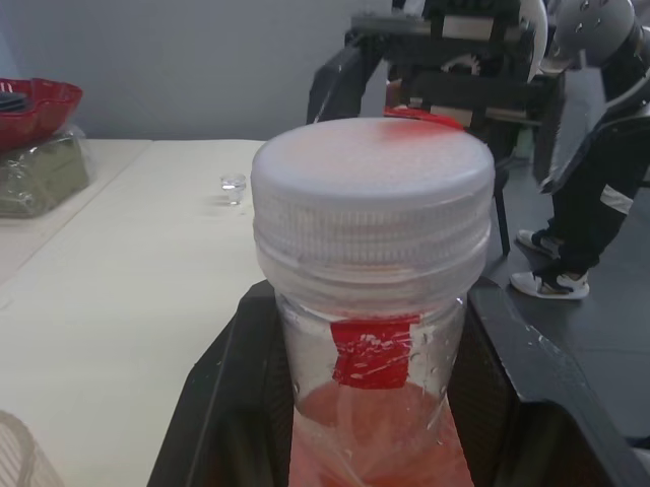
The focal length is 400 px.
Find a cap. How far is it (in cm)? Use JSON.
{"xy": [387, 222], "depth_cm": 5.1}
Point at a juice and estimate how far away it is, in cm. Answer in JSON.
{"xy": [358, 438], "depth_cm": 7.5}
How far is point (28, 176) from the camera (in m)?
0.410
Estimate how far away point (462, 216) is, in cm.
5.4
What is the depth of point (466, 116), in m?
0.176
